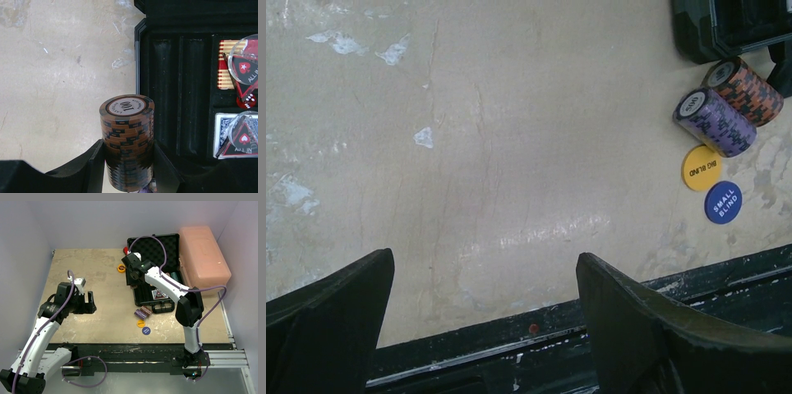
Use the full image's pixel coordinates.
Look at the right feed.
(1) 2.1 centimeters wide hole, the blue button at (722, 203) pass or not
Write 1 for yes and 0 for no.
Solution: 0
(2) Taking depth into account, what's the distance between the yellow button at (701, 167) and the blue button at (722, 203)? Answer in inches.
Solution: Approximately 2.0 inches.
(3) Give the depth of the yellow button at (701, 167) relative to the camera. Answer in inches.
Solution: Approximately 14.6 inches.
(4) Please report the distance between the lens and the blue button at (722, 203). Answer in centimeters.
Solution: Roughly 38.6 centimeters from the viewpoint.
